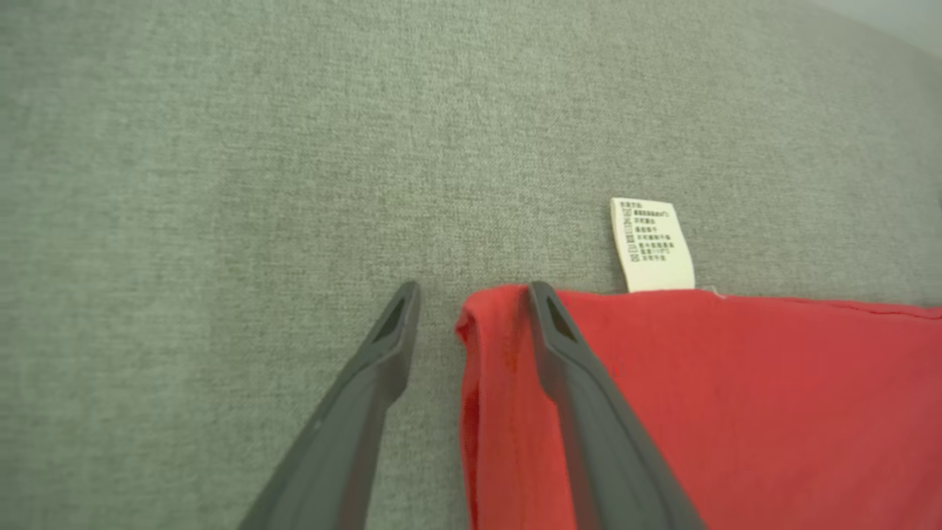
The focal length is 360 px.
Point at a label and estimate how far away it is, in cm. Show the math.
Position in the image: (651, 245)
Edges: (644, 199), (659, 289)
Apparent size = √((659 − 644)² + (289 − 199)²) = 91 px
Real size ≈ 2.9 cm
Depth = focal length × real size ÷ apparent size = 360 × 2.9 ÷ 91 = 11.5 cm
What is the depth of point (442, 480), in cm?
9.0
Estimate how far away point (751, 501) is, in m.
0.104
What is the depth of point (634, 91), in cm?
12.8
